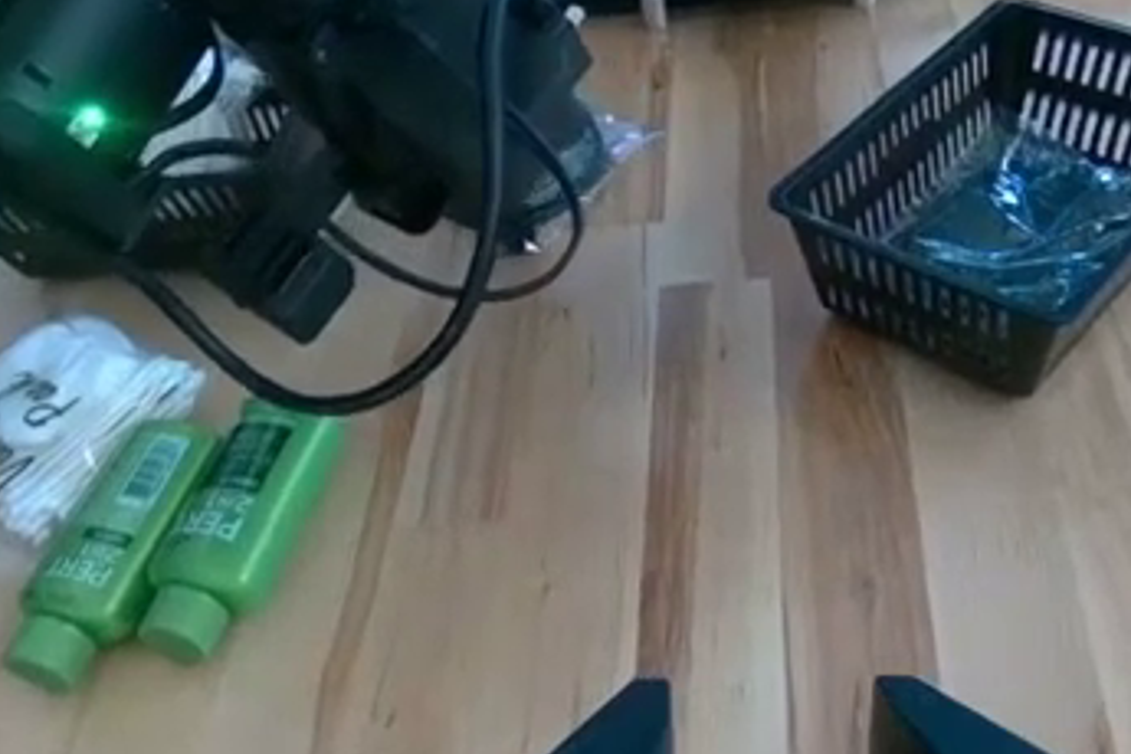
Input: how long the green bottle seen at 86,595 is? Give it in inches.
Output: About 3.9 in.
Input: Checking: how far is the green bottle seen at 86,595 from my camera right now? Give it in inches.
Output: Roughly 13.0 in from the viewpoint.
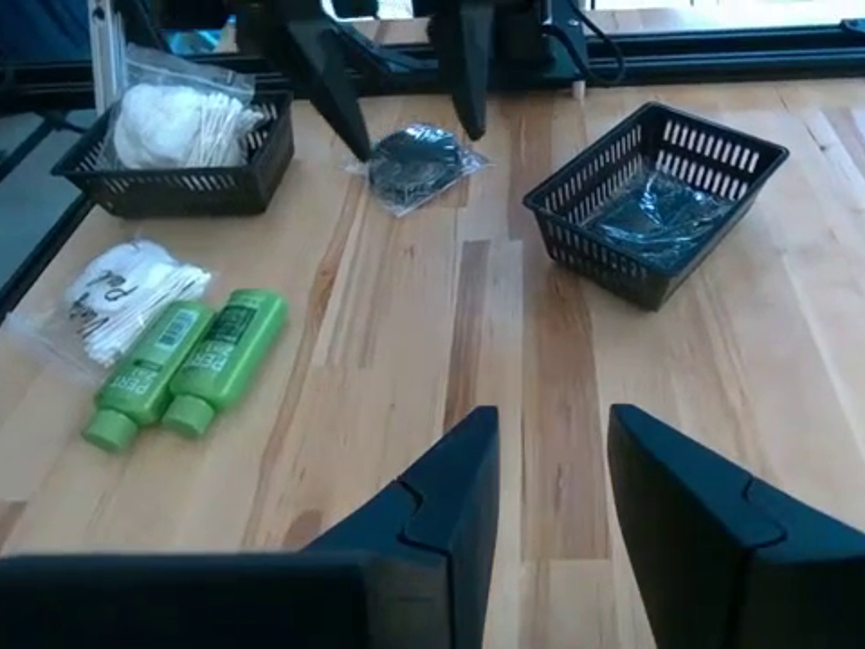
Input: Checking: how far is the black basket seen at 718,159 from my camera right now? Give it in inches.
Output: Roughly 16.7 in from the viewpoint.
